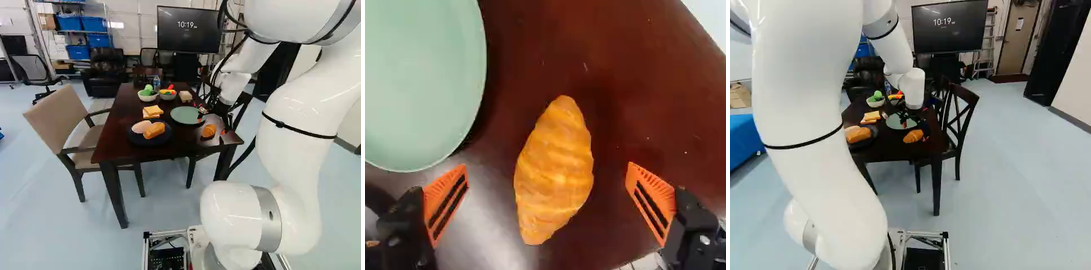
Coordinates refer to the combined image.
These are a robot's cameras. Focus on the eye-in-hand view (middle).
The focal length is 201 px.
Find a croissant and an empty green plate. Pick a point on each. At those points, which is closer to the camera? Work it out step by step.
Croissant: pixel (556, 167), depth ≈ 15.4 cm
Empty green plate: pixel (395, 44), depth ≈ 21.4 cm
Depths: 15.4 < 21.4
Answer: croissant
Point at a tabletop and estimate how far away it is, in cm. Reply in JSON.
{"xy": [648, 68], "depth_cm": 16.3}
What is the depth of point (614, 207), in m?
0.191
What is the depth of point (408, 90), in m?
0.221
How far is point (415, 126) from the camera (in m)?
0.227
